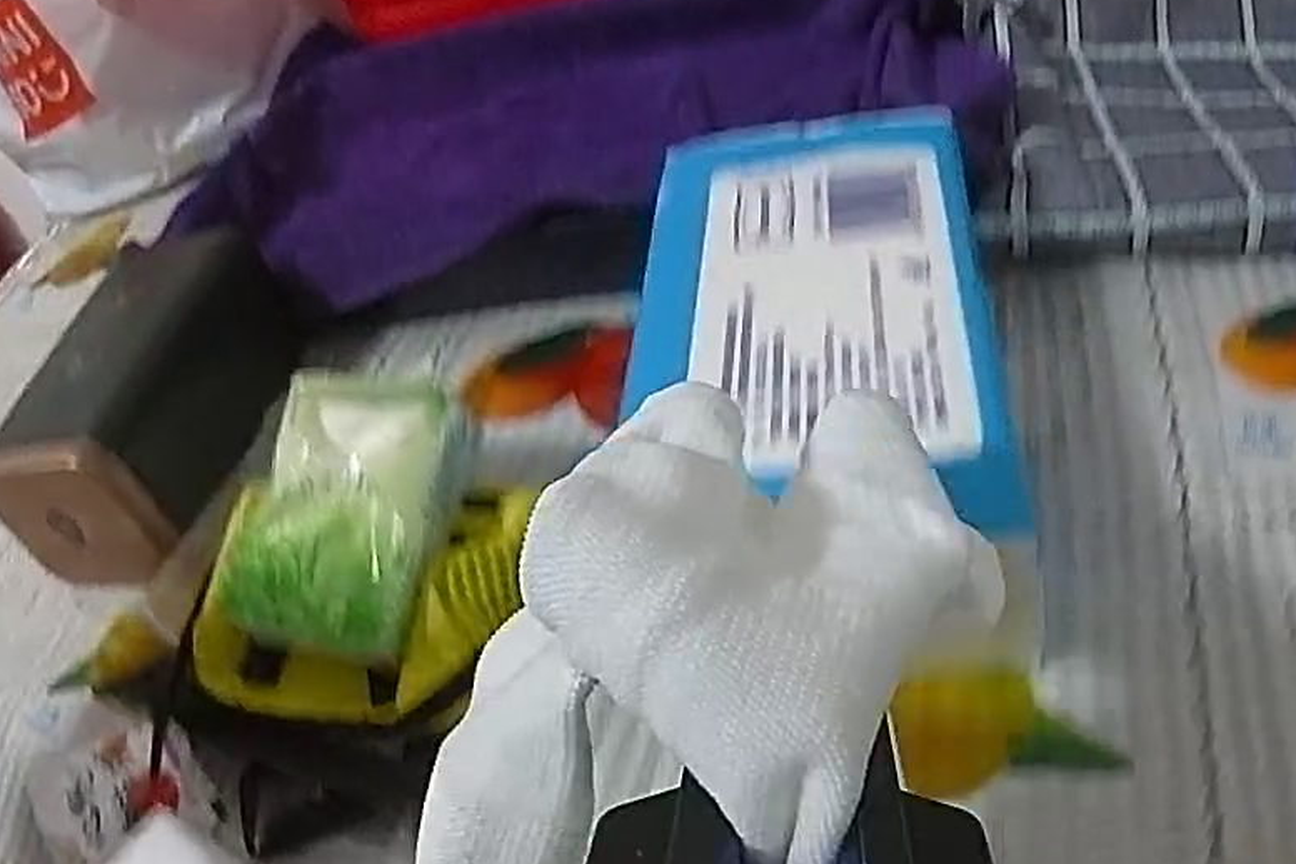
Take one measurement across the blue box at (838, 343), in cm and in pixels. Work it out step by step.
Physical size: about 8.7 cm
Edges: (628, 372), (997, 322)
Apparent size = sqrt((997 - 628)^2 + (372 - 322)^2) = 372 px
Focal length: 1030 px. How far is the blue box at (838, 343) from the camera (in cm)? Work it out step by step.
Distance from the camera = focal length * physical size / apparent size = 1030 * 8.7 / 372 = 24.1 cm
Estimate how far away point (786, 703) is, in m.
0.10
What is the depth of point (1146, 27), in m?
0.39
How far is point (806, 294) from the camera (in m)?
0.25
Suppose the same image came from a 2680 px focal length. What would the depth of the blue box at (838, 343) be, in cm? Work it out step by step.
Distance from the camera = focal length * physical size / apparent size = 2680 * 8.7 / 372 = 62.7 cm
